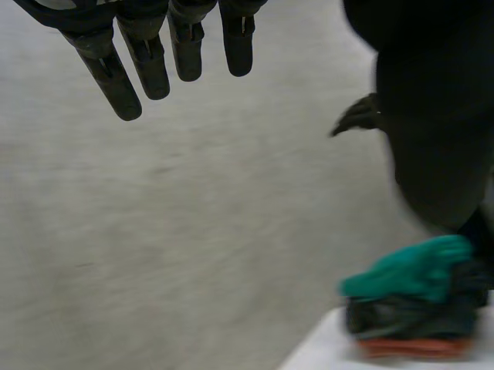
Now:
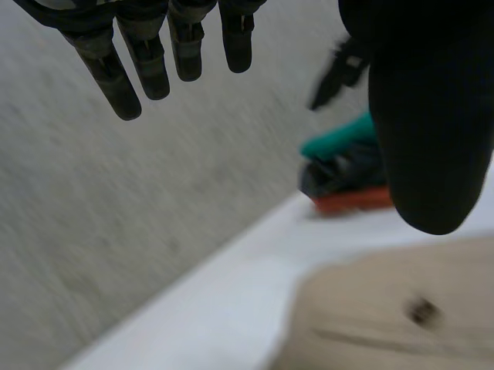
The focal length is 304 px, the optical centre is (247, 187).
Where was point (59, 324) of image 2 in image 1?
out of view
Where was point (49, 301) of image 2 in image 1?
out of view
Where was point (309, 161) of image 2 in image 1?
[350, 302]
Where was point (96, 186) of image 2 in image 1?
[150, 333]
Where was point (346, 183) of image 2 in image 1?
[392, 331]
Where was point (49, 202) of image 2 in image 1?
[110, 357]
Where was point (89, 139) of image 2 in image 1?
[146, 287]
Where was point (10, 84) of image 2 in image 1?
[86, 244]
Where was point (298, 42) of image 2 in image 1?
[317, 165]
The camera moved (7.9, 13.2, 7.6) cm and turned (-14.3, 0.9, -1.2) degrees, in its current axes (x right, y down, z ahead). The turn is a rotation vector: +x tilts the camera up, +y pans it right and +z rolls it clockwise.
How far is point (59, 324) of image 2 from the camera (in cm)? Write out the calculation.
Match in image 1: out of view, so can't triangulate
Depth: about 50.1 cm
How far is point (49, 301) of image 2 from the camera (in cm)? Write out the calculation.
Match in image 1: out of view, so can't triangulate
Depth: about 49.6 cm
